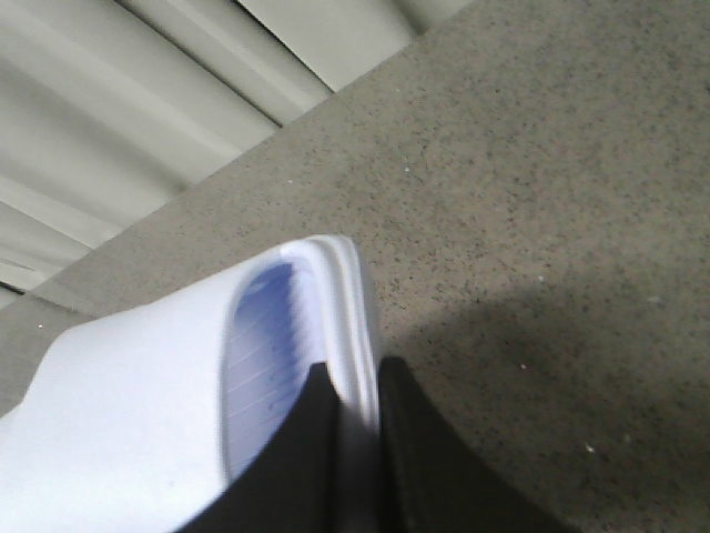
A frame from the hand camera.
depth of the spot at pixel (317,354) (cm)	15.1
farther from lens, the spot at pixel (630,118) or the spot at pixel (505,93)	spot at pixel (505,93)
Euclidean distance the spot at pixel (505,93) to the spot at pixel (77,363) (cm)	30.4
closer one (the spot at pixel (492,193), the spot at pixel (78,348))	spot at pixel (78,348)
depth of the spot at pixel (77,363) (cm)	18.2
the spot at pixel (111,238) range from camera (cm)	73.0
